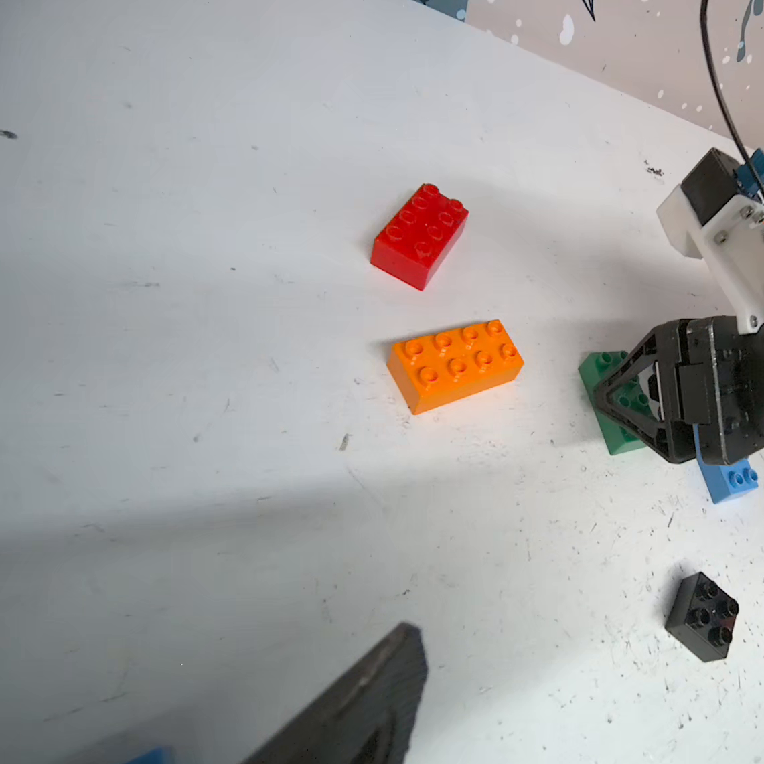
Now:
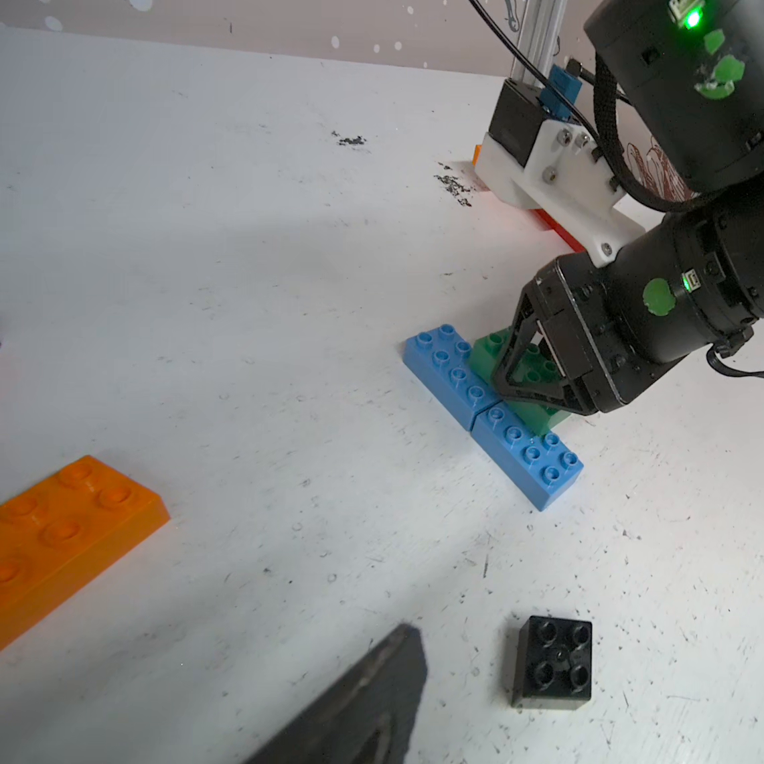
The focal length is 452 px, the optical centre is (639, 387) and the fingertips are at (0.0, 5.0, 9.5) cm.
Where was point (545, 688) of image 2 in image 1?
[702, 627]
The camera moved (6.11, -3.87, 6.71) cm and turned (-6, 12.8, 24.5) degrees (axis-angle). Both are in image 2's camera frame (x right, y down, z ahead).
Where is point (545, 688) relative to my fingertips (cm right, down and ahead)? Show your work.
Match in image 1: (702, 627)
Lens distortion: small
Without the rotation = (702, 627) rotated by (6, -12.8, -24.5) degrees = (681, 542)
Parallax in y = 542 − 688 = -146 px
Pixels from centre = 542 − 387 = 155 px
Depth = (focal length × move down − pixels from centre × move ahead) ÷ parallax = (452 × (-3.87) − 155 × 6.71) ÷ (-146) = (-1749.24 − 1040.05) ÷ (-146) = -2789.29 ÷ (-146) = 19.1 cm
Right of the camera ≈ -4.0 cm
Down from the camera ≈ 11.9 cm
Offset = (right, down, depth) − fingertips = (-4.0, 11.9, 19.1) − (0.0, 5.0, 9.5) = (-4.0, 6.9, 9.6) cm
Would the fingertips close on that exact spot? no
